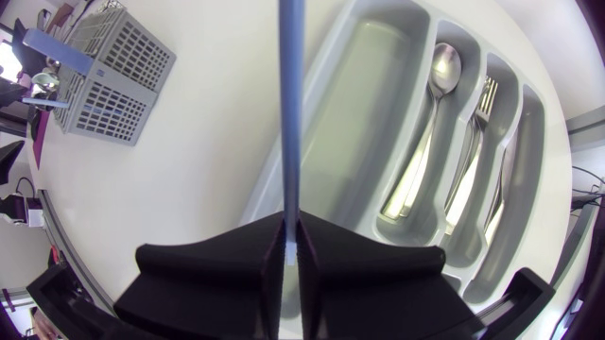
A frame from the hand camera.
viewer distance to the spoon seen at x=437, y=69	6.9 inches
viewer distance to pixel x=409, y=134	5.7 inches
viewer distance to pixel x=438, y=102	7.3 inches
